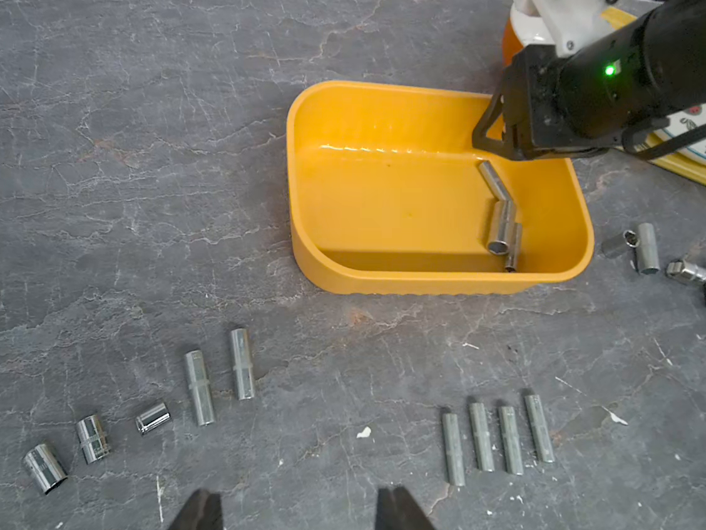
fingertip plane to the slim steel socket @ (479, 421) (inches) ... 6.9
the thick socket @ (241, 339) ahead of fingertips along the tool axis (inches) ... 7.5
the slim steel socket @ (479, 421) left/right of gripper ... right
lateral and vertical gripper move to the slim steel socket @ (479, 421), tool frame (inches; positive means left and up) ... [-5.5, -6.2]
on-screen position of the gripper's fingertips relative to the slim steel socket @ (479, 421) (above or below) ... below
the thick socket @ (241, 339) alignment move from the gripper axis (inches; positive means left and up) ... [1.6, -3.8]
